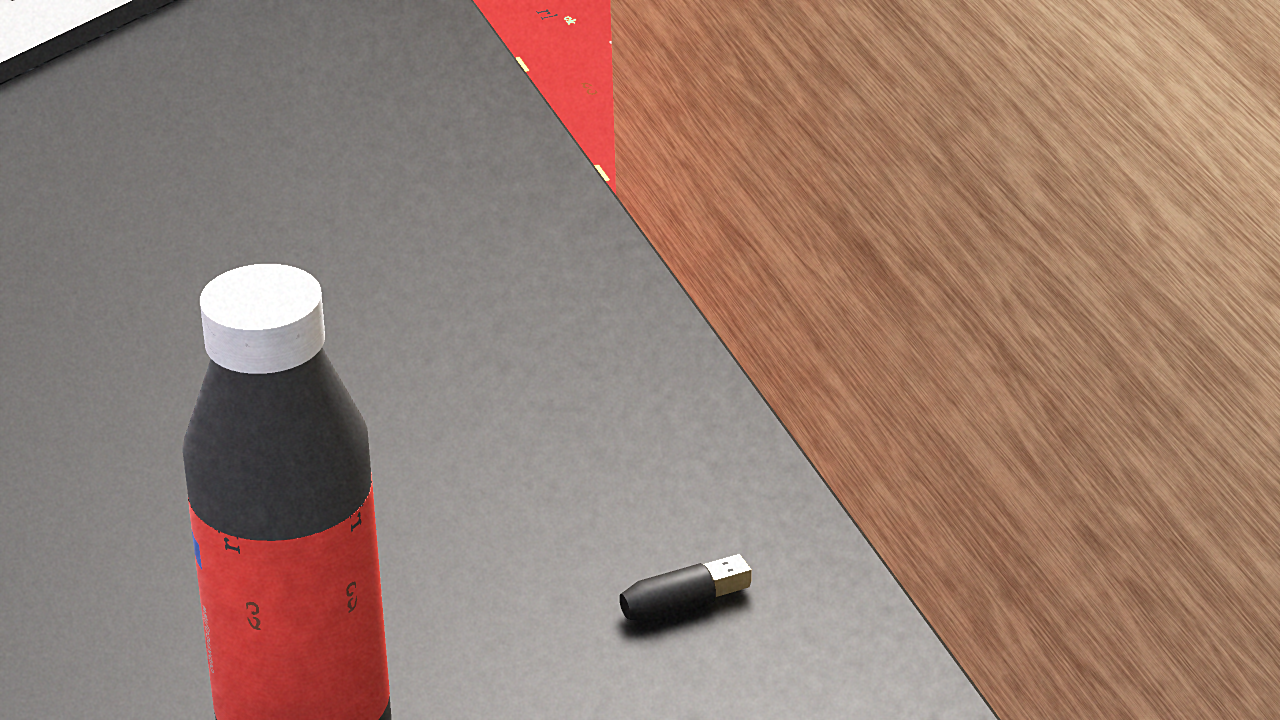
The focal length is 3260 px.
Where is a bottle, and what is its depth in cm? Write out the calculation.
Position in the image: (283, 511)
Endpoints: (189, 504), (372, 487)
Apparent size = √((372 − 189)² + (504 − 487)²) = 184 px
Physical size ≈ 4.7 cm
Distance from the camera = focal length × physical size ÷ apparent size = 3260 × 4.7 ÷ 184 = 83.3 cm
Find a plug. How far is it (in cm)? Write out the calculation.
Position in the image: (684, 588)
Endpoints: (621, 607), (750, 570)
Apparent size = √((750 − 621)² + (607 − 570)²) = 134 px
Physical size ≈ 3.9 cm
Distance from the camera = focal length × physical size ÷ apparent size = 3260 × 3.9 ÷ 134 = 94.9 cm
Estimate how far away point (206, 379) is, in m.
0.818
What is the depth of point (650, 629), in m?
0.925
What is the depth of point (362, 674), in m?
0.857
